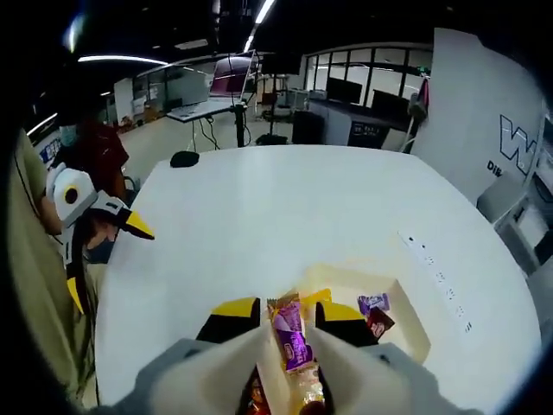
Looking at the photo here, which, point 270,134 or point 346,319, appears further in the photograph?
point 270,134

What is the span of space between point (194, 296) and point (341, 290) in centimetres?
19.4

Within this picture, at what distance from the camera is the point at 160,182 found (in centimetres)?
39.8

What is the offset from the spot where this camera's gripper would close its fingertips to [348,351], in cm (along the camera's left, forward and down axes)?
(-1.5, -7.2, -0.1)

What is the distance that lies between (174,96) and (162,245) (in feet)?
18.718

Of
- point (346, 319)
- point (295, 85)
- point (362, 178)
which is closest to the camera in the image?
point (346, 319)

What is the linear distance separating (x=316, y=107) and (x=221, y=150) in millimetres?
2374

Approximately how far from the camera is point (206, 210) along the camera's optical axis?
0.329 m

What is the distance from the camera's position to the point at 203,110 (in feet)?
1.879

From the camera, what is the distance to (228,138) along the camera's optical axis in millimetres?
2741

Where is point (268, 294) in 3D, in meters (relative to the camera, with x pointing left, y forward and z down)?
(0.021, 0.220, 0.100)

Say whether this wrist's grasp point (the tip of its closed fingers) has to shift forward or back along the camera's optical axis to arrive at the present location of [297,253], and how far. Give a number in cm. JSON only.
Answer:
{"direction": "forward", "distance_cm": 14.4}

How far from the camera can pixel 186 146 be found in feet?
8.284

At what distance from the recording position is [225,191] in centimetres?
37.9

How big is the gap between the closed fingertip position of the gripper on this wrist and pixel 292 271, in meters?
0.123

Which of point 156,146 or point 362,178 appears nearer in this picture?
point 362,178

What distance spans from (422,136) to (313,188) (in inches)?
92.15

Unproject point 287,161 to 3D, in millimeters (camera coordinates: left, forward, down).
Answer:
(-8, 507, -160)

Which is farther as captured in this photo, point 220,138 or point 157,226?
point 220,138

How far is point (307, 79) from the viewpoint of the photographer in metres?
4.323

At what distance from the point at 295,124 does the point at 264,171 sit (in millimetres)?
2393

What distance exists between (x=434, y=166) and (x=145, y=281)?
8.505ft

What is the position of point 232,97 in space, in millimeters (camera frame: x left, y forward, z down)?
(213, 612, -493)

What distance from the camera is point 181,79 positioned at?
3.422 m

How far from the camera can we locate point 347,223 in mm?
329

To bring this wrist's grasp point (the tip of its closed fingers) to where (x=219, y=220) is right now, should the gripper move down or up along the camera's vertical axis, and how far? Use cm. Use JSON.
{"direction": "up", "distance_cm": 5.0}

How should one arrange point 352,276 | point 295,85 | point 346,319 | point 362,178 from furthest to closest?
point 295,85 → point 362,178 → point 352,276 → point 346,319
